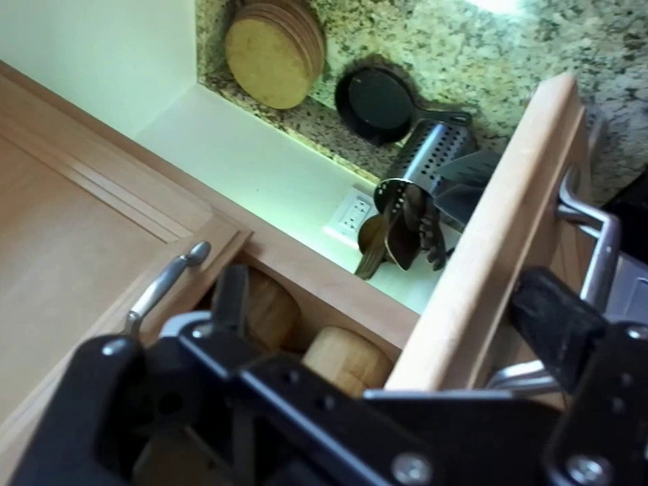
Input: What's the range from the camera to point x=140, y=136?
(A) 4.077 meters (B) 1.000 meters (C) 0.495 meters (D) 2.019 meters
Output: B
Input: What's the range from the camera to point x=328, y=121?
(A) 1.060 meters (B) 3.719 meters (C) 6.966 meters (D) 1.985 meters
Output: A
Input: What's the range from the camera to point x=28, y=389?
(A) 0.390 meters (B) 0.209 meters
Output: A
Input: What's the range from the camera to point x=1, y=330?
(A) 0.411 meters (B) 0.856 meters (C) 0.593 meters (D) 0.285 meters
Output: A
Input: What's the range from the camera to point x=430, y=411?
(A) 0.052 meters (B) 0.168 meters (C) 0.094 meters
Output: C
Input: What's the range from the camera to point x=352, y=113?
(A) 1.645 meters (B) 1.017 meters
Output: B
